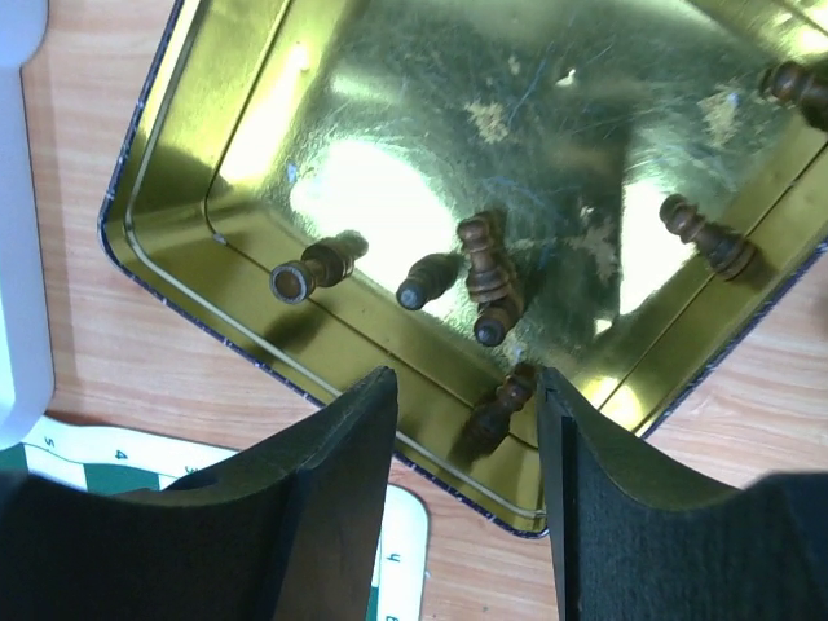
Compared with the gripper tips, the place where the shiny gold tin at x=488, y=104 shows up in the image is higher.
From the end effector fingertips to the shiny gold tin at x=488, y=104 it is 9 cm.
